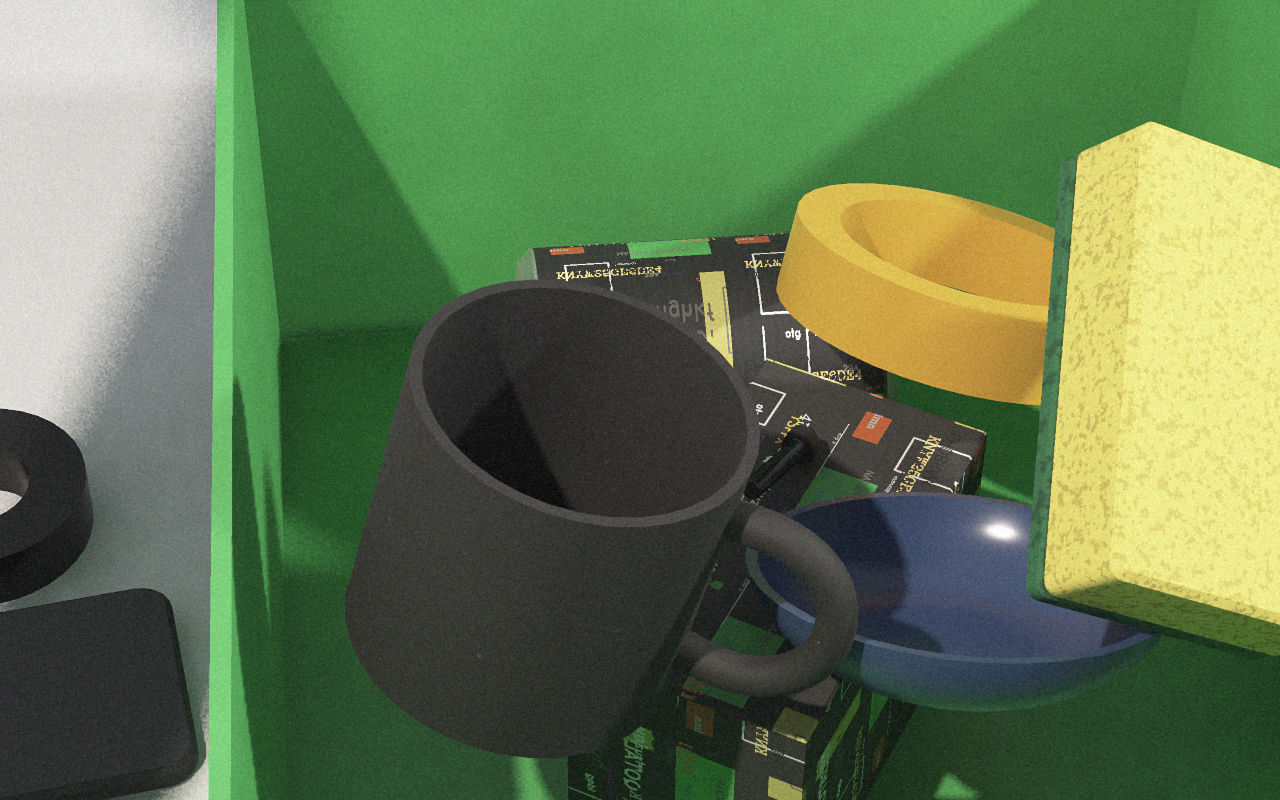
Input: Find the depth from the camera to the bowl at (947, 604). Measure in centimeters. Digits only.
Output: 74.8
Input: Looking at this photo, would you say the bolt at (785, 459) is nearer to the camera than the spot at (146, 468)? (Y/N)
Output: Y
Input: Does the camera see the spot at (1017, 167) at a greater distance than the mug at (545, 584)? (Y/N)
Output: Y
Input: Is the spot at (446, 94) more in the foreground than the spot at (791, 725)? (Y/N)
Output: N
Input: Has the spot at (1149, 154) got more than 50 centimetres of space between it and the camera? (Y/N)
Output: Y
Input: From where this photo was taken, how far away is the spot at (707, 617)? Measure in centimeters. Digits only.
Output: 74.5
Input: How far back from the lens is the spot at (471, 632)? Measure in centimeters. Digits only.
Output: 65.1
